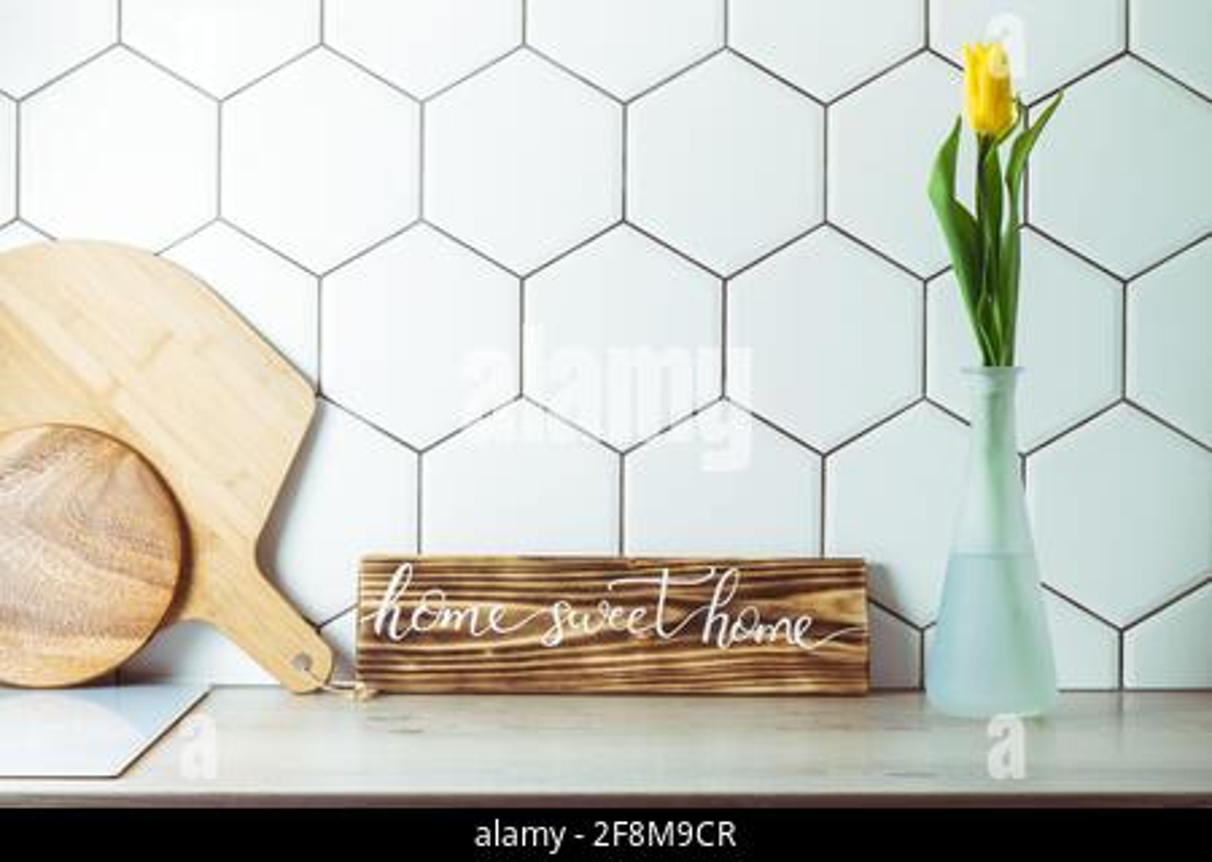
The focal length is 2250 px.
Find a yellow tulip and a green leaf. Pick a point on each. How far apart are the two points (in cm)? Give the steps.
Yellow tulip: at (989, 90), depth ≈ 116.5 cm
Green leaf: at (1014, 224), depth ≈ 119.3 cm
Difference across the image ≈ 6.9 cm
Depth difference = 119.3 − 116.5 = 2.8 cm
Straight-line distance = √(difference across the image² + depth difference²) = √(6.9² + 2.8²) = 7.4 cm
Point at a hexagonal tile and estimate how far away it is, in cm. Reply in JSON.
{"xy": [825, 338], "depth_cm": 127.2}
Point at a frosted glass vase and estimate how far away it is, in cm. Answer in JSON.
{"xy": [992, 577], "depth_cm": 118.4}
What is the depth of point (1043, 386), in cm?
127.2
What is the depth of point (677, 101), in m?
1.274
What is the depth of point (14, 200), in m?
1.273
